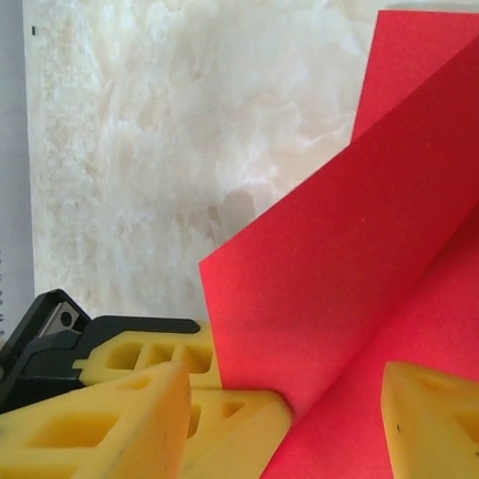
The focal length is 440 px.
The three-part move needed to put the fingertips on the red paper at (300, 285) is 0.3 cm right, 0.8 cm up and 2.5 cm forward.
